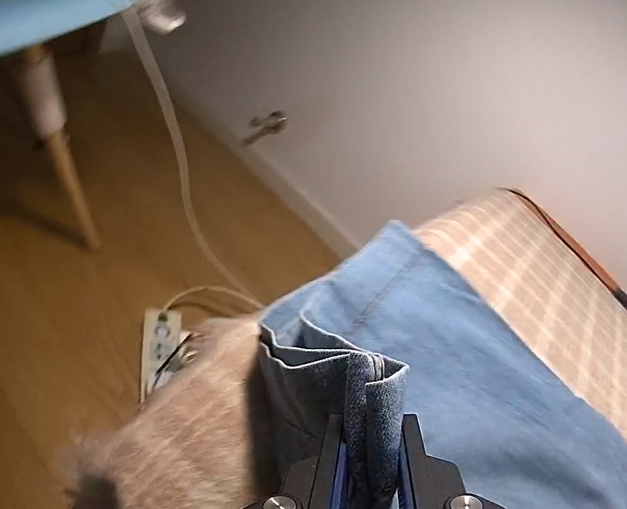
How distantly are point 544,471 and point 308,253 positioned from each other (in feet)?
2.080

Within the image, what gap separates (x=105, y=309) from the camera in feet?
1.695

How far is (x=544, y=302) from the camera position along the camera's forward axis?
0.324 meters

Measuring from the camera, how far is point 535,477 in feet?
0.513

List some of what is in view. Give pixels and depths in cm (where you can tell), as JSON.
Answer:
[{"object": "pant leg", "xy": [374, 391]}, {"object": "power strip", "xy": [162, 344], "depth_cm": 49.5}]

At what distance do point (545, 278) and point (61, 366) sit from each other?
564 mm

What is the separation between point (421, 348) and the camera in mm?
194

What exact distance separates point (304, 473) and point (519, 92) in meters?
0.564

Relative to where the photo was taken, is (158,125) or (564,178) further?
(158,125)

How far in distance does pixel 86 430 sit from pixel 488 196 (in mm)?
546

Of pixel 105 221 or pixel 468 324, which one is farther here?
pixel 105 221

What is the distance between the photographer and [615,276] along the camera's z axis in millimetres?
463

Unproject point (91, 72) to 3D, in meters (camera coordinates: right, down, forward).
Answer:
(-0.604, -0.505, 0.916)

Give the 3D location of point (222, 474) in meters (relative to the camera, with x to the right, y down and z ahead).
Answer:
(-0.034, 0.074, 0.126)

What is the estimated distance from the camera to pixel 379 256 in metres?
0.235

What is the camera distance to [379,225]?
0.722 meters

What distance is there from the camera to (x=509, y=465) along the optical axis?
0.156 m
